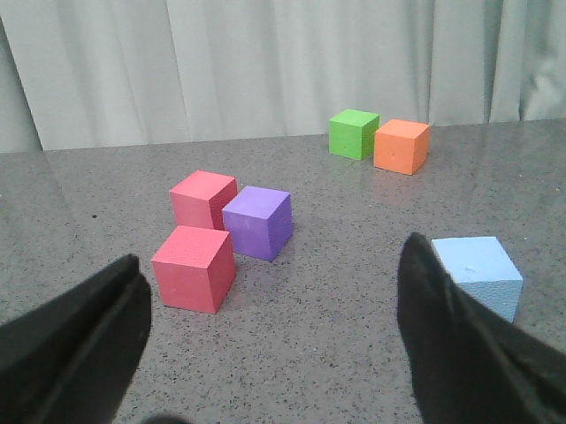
The distance from the camera to the point at (132, 162) is 76.6 cm.
Relative to the camera, the point at (500, 90) sits at a depth of 76.2 cm.
From the camera, the point at (348, 297) is more distant than the point at (118, 345) by 35.2 cm.
